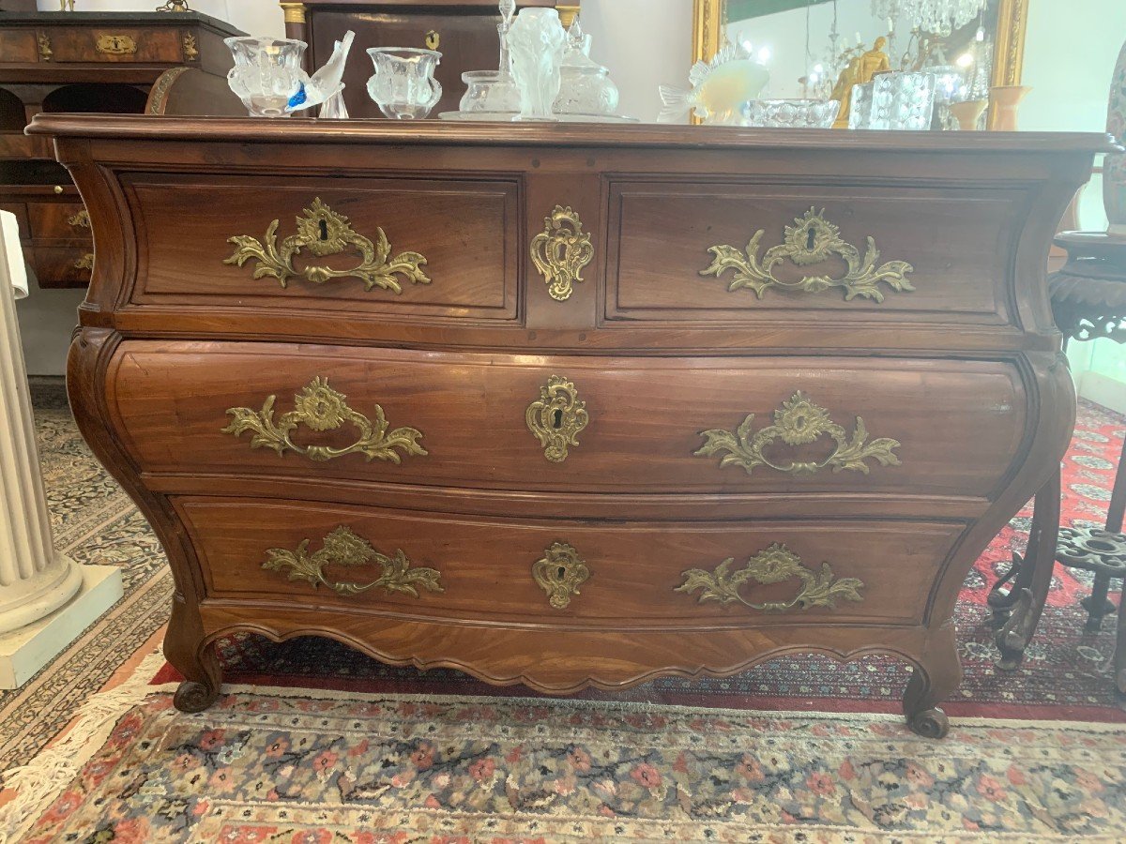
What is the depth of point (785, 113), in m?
1.22
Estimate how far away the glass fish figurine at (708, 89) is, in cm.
128.9
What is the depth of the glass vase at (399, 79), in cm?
116.3
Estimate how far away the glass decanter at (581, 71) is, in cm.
130.3
